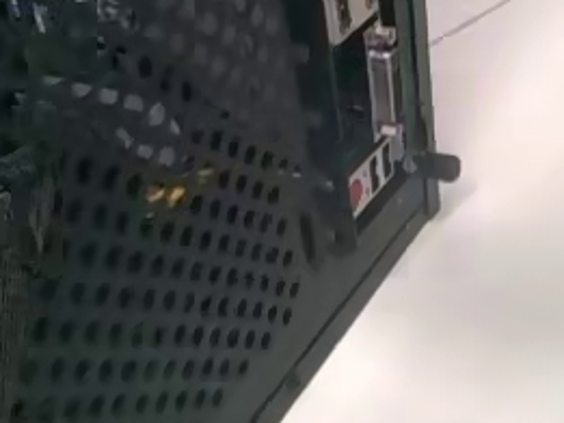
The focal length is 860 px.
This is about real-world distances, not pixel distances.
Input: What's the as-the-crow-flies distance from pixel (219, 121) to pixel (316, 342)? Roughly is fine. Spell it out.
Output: Nine centimetres.
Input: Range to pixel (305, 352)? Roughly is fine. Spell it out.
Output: Twenty-five centimetres.
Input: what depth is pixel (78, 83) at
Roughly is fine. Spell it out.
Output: Fifteen centimetres.
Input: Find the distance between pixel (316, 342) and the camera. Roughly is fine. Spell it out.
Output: Twenty-six centimetres.
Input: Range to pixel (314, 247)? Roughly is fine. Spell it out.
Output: Twenty-four centimetres.
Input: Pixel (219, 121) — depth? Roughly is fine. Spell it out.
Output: Nineteen centimetres.
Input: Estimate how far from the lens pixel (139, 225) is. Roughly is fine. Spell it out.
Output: Seventeen centimetres.
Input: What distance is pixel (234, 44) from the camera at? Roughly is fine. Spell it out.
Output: Nineteen centimetres.
